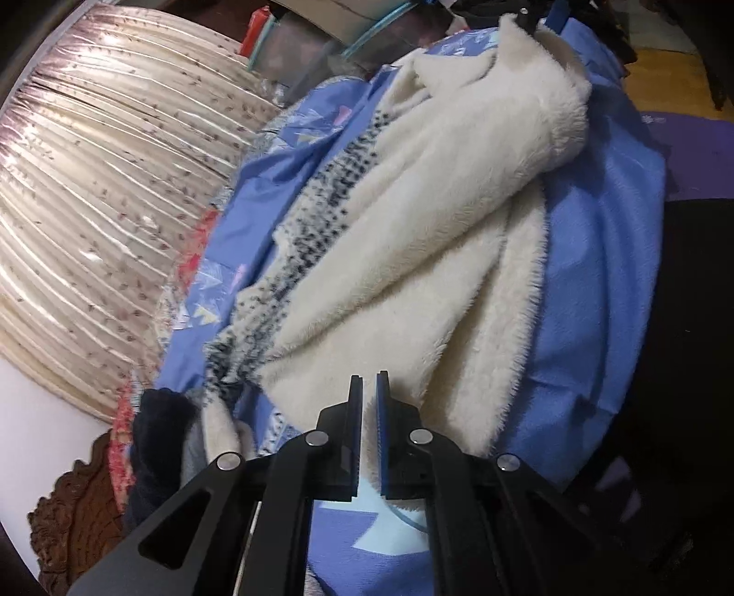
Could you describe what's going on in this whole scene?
A black two-fingered gripper is pointed at a rumpled, fluffy cream blanket with a dark speckled section, spread over blue patterned bedding. A shiny, pale pleated curtain hangs on the left, with carved dark wood below it. Some plastic containers sit in the background near the top.
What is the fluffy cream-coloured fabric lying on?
A bed with blue bedding
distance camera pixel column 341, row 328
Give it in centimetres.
23 cm
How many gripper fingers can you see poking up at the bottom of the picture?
Two
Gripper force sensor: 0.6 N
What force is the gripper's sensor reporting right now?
0.6 N
